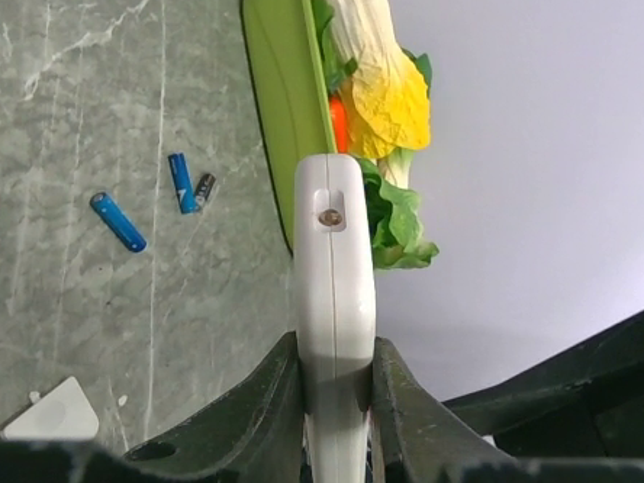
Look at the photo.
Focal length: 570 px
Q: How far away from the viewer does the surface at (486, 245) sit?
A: Close to 798 millimetres.
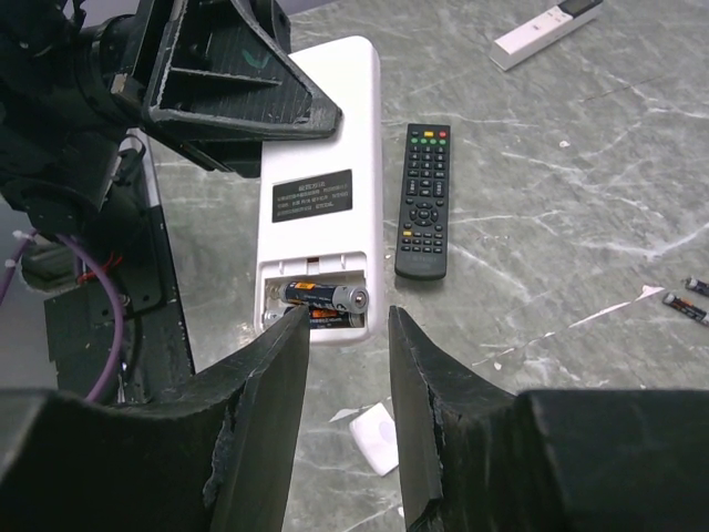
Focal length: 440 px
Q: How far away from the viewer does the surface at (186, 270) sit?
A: Close to 437 millimetres.
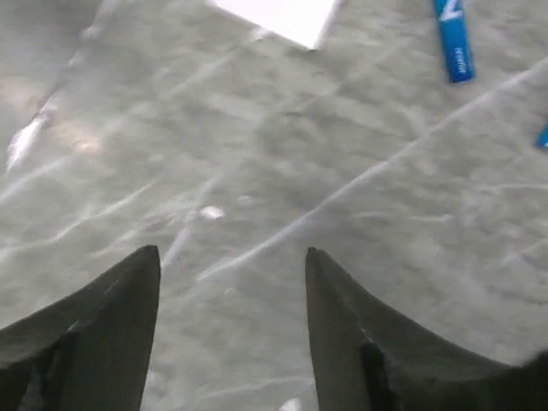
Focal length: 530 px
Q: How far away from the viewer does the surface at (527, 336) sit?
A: Close to 263 millimetres.
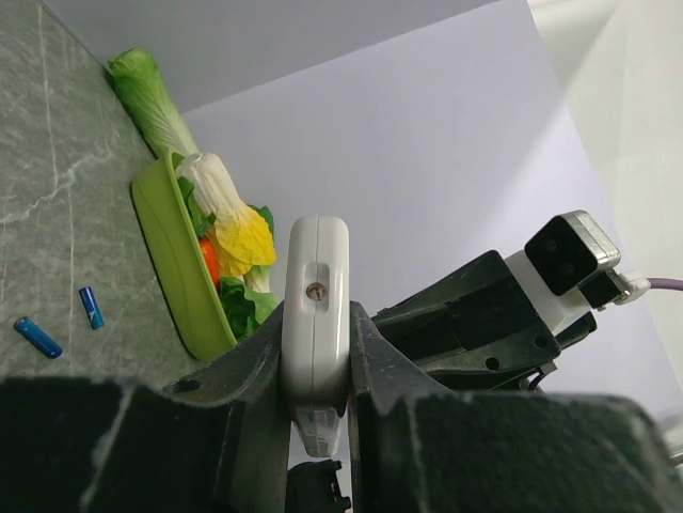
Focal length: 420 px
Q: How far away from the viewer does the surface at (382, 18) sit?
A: Close to 872 millimetres.
